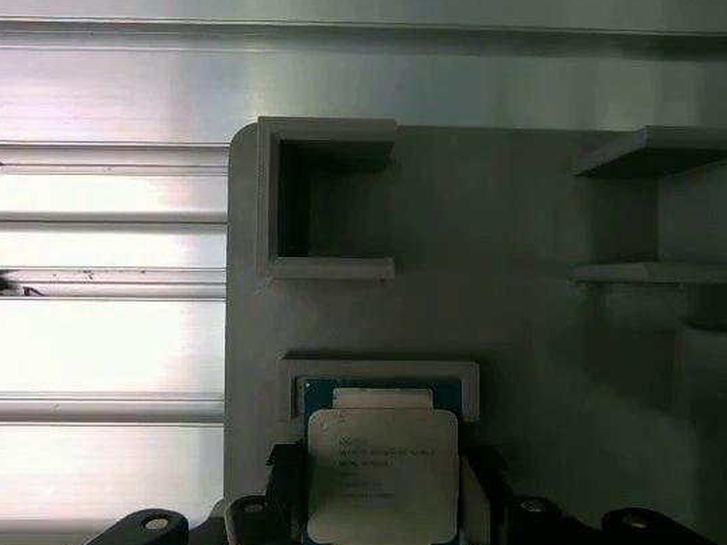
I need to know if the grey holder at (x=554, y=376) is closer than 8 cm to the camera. no
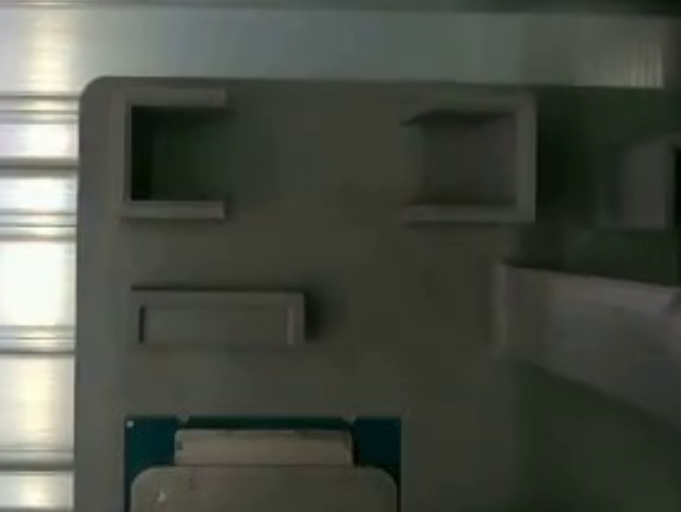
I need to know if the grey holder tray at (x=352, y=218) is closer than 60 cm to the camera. yes
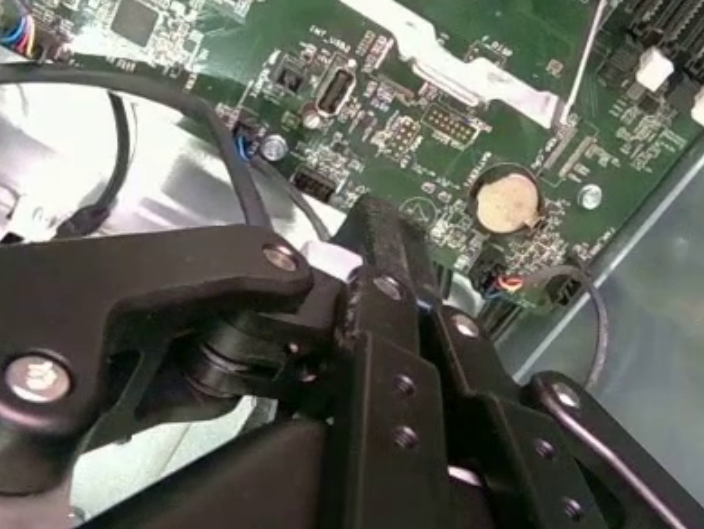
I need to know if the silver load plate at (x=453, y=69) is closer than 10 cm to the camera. no
